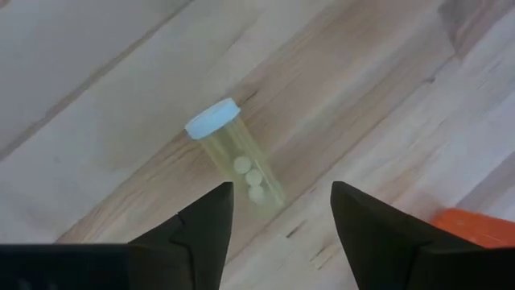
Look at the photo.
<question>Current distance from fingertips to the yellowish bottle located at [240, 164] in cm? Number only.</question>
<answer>4.4</answer>
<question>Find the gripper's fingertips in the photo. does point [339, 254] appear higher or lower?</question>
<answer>lower</answer>
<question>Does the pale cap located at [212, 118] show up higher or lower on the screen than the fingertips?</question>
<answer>higher</answer>
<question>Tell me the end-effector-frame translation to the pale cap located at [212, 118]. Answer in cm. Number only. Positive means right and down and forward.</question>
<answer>(-3.1, -2.6, 1.6)</answer>
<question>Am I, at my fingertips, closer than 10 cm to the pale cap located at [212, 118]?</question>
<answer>yes</answer>
